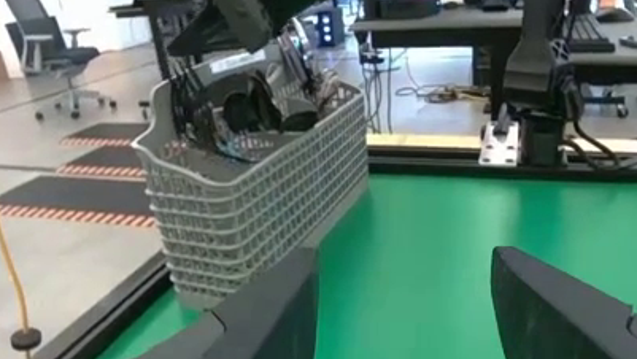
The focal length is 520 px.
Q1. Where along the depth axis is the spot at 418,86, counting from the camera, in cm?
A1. 384.3 centimeters.

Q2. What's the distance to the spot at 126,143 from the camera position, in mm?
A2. 3815 millimeters.

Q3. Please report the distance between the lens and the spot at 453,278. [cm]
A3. 48.4 centimeters.

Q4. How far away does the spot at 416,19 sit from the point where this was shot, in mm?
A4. 1257 millimeters.

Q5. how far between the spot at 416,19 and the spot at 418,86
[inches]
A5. 104.5 inches.

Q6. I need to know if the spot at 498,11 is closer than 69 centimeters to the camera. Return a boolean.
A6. False

